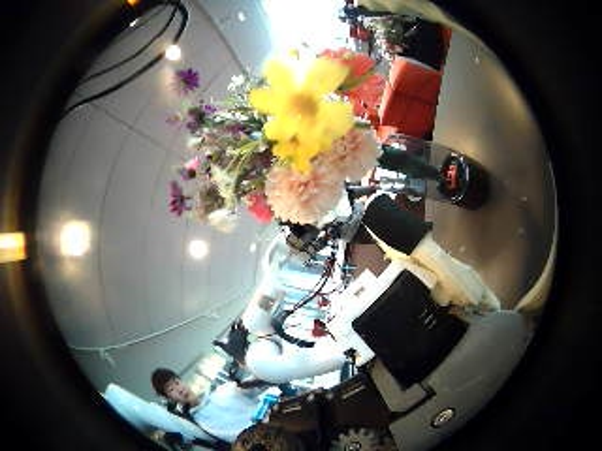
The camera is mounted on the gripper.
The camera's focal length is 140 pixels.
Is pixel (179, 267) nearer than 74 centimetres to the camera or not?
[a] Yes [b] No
[b] No
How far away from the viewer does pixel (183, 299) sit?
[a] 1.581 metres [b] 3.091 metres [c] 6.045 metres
[a] 1.581 metres
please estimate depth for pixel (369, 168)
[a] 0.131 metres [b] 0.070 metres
[a] 0.131 metres
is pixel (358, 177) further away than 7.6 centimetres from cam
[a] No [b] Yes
[b] Yes
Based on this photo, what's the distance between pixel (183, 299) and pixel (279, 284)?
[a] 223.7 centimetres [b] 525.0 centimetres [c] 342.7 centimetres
[a] 223.7 centimetres
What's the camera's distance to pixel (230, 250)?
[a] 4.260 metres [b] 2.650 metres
[b] 2.650 metres
